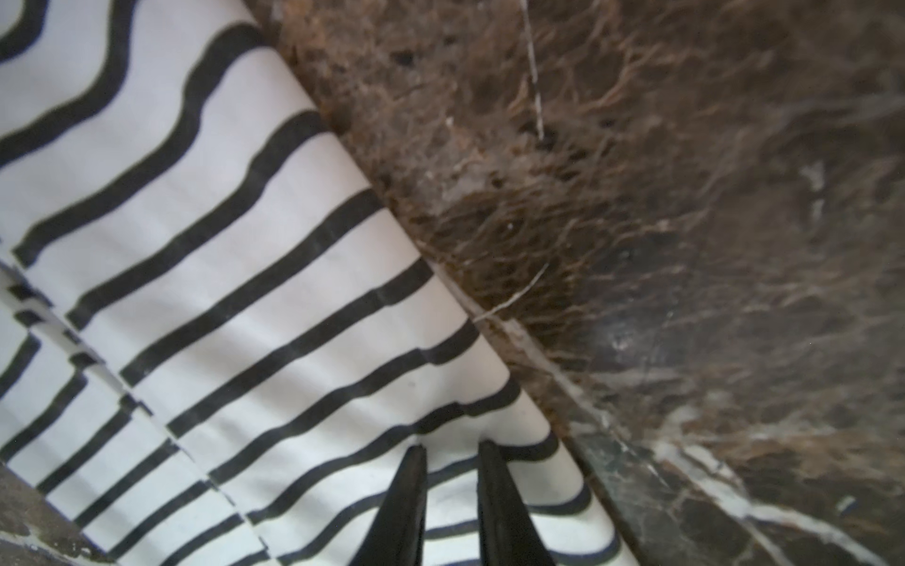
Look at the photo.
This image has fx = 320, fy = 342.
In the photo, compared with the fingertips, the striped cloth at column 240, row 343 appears higher.
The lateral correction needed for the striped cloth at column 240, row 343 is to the left.
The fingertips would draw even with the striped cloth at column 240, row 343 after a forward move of 0.6cm.
